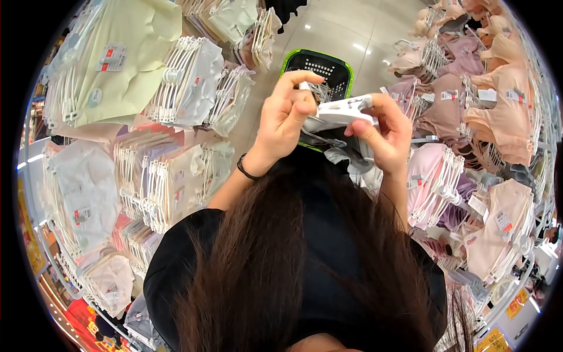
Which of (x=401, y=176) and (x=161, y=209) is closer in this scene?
(x=401, y=176)

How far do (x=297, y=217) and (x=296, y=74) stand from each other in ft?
0.495

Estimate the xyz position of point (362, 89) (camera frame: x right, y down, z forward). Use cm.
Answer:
(48.6, -67.0, 111.2)

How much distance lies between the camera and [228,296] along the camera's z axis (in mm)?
106

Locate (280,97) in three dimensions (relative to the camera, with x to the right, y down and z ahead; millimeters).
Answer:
(-15, -89, 173)

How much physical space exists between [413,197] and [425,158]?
14.6 cm

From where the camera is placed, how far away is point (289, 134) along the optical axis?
0.189 m

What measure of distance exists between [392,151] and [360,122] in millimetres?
51

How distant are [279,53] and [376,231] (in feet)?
4.938

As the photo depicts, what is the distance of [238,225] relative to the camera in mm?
157

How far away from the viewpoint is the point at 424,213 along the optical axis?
0.484m

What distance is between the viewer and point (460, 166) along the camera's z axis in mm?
432

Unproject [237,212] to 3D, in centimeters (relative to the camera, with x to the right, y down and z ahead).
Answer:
(-5.6, 3.0, 16.7)

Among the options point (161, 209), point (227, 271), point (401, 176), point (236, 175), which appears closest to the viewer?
point (227, 271)

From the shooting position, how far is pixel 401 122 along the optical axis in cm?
15.9

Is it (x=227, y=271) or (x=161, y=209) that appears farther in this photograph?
(x=161, y=209)

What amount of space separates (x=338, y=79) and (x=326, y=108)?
3.040ft

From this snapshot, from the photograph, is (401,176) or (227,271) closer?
(227,271)

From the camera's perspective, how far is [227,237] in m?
0.147

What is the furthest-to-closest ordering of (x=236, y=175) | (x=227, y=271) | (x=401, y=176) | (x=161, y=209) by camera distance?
(x=161, y=209)
(x=236, y=175)
(x=401, y=176)
(x=227, y=271)

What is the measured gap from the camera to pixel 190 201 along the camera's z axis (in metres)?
0.659

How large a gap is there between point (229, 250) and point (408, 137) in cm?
21.8

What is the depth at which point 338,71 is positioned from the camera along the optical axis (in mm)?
848
